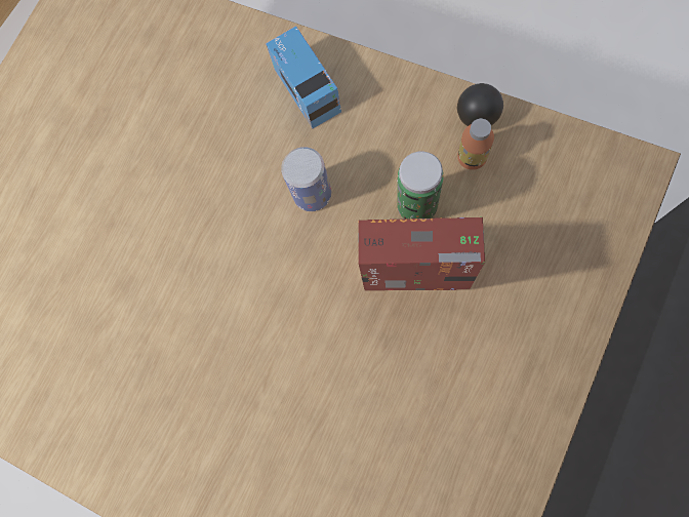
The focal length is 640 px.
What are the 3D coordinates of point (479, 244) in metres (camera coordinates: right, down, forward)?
(0.176, -0.018, 0.847)

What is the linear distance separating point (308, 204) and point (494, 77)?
47.11 inches

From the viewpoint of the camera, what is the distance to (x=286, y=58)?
1.05 metres

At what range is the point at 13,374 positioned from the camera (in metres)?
1.04

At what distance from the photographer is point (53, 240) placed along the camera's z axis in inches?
42.99

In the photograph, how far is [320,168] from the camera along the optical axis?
0.95 meters

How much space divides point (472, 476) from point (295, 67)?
27.36 inches

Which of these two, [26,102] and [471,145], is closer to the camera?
[471,145]

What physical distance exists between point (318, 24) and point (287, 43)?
111.8cm

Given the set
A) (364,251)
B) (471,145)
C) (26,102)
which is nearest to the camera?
(364,251)

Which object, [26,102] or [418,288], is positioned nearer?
[418,288]

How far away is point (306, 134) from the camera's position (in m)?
1.10

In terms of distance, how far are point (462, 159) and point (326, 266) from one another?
0.919ft

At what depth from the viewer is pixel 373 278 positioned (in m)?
0.94

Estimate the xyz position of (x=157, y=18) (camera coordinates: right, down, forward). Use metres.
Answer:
(-0.355, -0.455, 1.187)

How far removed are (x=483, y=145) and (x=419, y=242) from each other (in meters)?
0.23

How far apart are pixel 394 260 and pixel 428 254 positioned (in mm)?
45

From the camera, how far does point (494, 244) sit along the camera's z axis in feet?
3.38

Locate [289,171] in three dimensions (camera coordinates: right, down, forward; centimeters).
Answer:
(-8.3, -13.1, 95.8)

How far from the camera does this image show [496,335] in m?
1.00

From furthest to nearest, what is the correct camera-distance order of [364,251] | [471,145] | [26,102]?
[26,102], [471,145], [364,251]

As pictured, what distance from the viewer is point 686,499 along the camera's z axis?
717 mm
